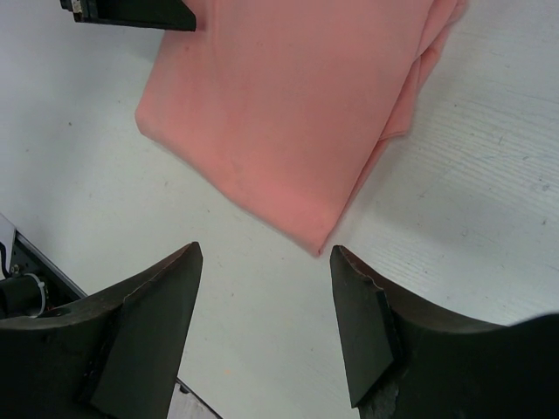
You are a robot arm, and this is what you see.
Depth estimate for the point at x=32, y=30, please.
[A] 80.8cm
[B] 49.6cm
B
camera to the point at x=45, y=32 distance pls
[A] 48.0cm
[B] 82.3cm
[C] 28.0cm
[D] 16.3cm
A
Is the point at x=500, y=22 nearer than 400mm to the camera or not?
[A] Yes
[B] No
A
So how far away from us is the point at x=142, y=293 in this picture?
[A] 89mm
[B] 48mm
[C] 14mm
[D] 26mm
A
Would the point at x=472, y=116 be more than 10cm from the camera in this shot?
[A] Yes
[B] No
A
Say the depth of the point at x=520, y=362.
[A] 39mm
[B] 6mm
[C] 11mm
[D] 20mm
A
